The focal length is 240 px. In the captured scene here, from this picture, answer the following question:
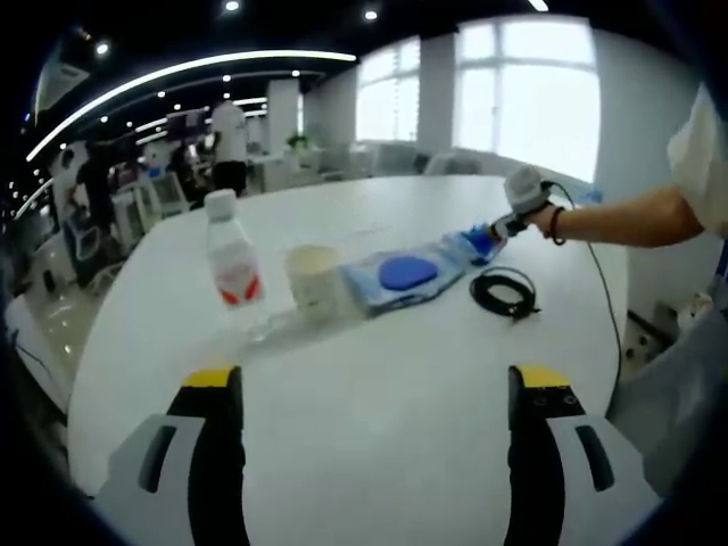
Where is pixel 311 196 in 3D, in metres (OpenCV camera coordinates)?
(-0.232, -0.259, 0.847)

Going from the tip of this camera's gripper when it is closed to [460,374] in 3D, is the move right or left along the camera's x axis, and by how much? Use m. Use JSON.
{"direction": "right", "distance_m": 0.094}

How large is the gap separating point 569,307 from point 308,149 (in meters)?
3.367

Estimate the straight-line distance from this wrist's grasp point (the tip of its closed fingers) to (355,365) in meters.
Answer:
0.130

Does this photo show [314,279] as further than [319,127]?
No

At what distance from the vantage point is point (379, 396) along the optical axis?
0.208m

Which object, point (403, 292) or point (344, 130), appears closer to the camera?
point (403, 292)

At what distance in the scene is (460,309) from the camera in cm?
32.2

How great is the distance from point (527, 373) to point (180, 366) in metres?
0.332

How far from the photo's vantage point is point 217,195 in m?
0.182

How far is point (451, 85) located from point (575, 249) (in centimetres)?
274.5

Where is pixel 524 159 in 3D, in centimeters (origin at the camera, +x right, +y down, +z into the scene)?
(148.9, -105.1, 187.9)

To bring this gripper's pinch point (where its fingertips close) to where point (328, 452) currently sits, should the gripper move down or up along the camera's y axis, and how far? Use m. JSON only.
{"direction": "down", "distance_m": 0.104}

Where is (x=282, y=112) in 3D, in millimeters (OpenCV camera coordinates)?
(-2029, -3425, 4296)

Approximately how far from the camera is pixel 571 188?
1.543 m

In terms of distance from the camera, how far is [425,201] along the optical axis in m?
0.814

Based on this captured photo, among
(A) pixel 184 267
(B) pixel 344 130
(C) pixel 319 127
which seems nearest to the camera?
(A) pixel 184 267

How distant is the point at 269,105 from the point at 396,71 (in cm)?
299.3

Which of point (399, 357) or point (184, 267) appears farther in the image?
point (184, 267)

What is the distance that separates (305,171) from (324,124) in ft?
9.593

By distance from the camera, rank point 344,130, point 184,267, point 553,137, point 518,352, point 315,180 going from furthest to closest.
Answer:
point 344,130 > point 315,180 > point 553,137 > point 184,267 > point 518,352

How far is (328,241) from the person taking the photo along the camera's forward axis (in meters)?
0.503

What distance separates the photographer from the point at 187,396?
0.198ft

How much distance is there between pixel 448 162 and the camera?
58.19 inches

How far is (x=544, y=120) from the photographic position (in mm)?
1528

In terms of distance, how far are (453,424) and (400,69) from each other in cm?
404.6

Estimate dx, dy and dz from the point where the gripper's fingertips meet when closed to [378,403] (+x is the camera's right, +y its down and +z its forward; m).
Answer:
(0.006, 0.078, 0.077)
